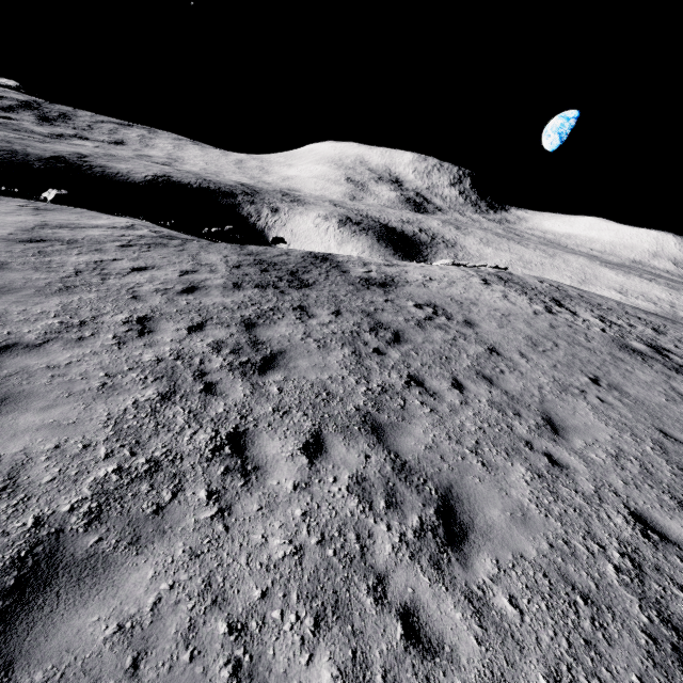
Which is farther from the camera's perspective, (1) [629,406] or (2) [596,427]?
(1) [629,406]

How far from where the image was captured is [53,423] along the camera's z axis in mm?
4113

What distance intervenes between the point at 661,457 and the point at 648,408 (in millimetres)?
2880

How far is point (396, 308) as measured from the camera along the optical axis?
11.9m

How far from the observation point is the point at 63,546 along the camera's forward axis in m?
2.90

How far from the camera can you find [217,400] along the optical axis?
5234mm

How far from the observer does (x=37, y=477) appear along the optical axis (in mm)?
3420

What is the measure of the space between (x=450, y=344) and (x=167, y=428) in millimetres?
7755

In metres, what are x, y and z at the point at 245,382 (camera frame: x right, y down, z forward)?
(-1.64, 0.70, 5.85)

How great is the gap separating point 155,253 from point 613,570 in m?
13.4

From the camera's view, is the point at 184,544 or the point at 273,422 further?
the point at 273,422

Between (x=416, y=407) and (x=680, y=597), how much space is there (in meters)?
3.86

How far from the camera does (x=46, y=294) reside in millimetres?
7168

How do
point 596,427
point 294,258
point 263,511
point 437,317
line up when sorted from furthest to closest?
point 294,258 > point 437,317 > point 596,427 > point 263,511

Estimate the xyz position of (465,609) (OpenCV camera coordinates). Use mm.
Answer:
(1153, 2490, 3168)

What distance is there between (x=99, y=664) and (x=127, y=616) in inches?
11.6

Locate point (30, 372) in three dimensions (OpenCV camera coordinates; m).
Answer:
(-4.41, 0.45, 4.84)

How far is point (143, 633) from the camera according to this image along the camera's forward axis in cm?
251

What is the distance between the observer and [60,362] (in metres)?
5.23

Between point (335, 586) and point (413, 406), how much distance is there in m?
3.68

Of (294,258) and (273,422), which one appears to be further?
(294,258)

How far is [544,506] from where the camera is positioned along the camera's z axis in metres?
4.71

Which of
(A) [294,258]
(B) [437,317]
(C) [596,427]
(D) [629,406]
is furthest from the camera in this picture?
(A) [294,258]
